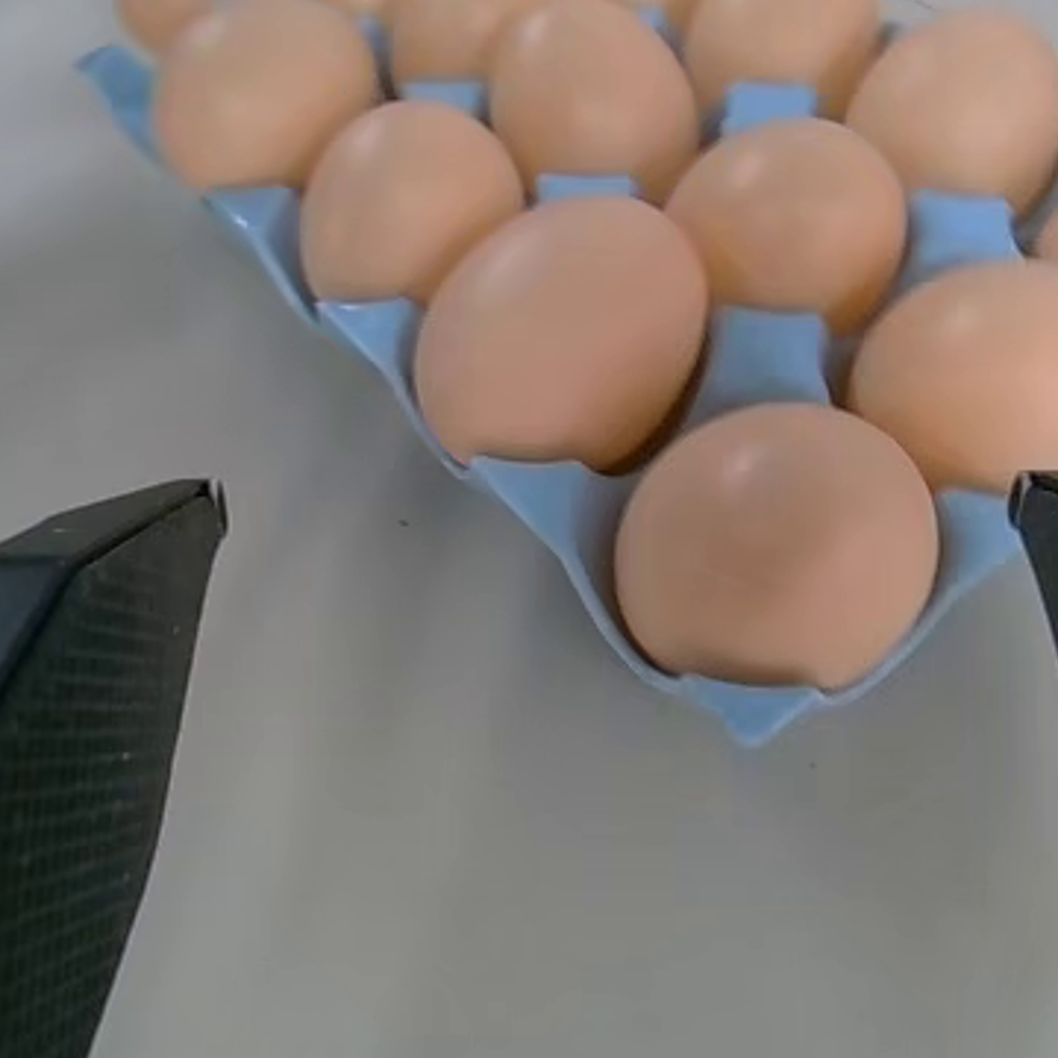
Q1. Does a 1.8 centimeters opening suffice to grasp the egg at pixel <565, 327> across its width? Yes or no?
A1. no

